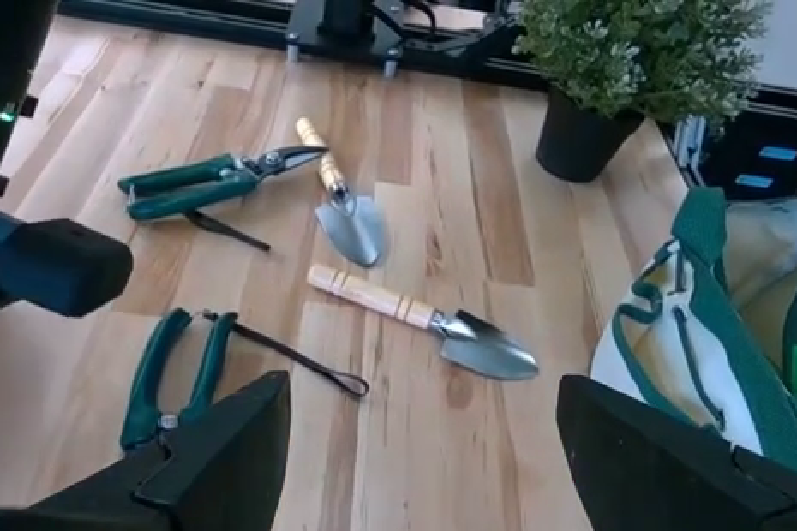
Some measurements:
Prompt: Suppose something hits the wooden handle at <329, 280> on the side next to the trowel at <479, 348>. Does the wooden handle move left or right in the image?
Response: Left.

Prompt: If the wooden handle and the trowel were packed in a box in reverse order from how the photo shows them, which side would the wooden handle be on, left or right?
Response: Right.

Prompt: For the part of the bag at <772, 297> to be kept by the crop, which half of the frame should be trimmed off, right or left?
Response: Left.

